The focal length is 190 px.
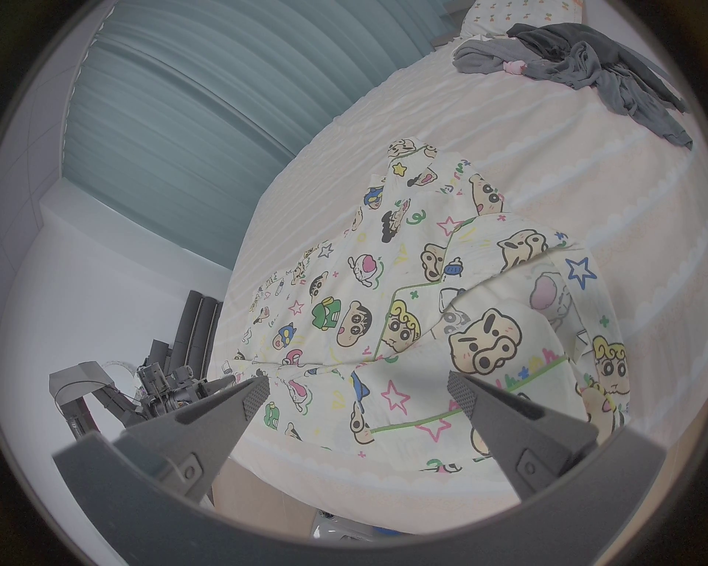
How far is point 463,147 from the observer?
210 mm

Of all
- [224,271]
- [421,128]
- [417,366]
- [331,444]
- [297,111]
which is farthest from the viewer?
[224,271]

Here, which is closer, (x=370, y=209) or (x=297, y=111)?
(x=370, y=209)

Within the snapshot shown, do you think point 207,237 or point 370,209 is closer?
point 370,209

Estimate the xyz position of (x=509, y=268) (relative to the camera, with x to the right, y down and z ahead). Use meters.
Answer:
(0.124, -0.012, 0.126)

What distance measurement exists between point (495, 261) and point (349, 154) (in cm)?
49.4

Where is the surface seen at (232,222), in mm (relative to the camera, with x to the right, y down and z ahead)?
(-1216, -612, 1679)

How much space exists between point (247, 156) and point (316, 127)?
22.56 inches

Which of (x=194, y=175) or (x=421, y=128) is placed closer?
(x=421, y=128)

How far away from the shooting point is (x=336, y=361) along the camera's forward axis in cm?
20.7

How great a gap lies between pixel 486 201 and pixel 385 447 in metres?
0.242

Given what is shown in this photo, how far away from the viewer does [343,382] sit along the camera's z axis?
0.190 meters

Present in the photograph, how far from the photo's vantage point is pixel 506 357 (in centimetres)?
9.8

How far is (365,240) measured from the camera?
0.840ft

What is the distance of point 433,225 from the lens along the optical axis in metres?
0.181

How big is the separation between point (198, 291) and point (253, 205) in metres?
1.192

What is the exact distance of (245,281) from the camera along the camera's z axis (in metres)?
0.625

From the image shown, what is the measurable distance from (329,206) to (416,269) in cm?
29.1

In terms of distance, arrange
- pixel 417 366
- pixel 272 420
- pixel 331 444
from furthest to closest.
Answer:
pixel 272 420 > pixel 331 444 > pixel 417 366

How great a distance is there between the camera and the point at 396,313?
17.3 cm

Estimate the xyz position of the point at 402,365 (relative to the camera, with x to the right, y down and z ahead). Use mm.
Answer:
(39, 66, 144)

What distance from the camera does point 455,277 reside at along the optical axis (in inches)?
5.88

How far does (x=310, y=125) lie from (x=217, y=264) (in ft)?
6.453
